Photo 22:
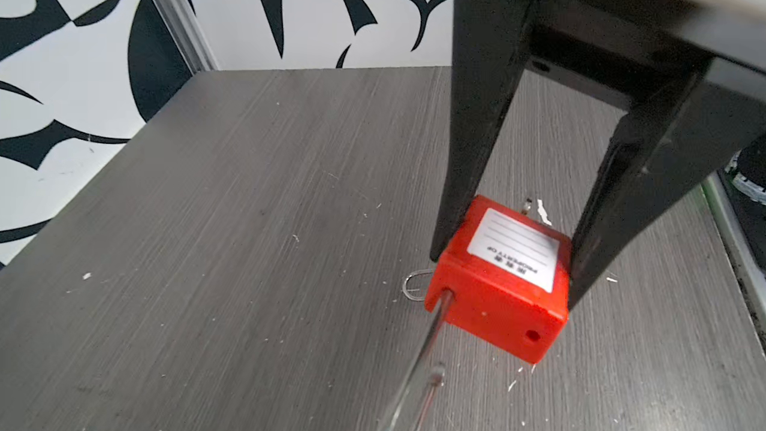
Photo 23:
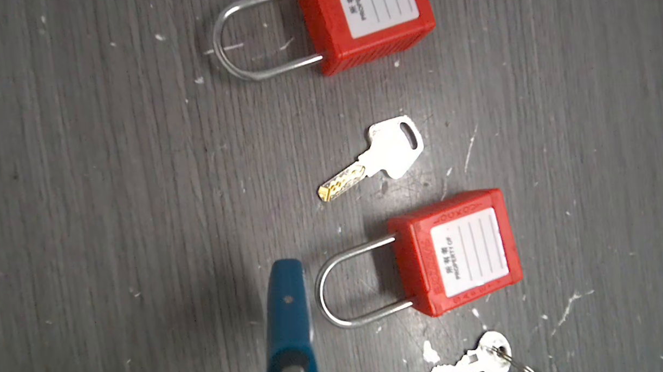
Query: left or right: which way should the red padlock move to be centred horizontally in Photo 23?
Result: left
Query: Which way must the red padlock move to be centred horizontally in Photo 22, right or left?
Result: left
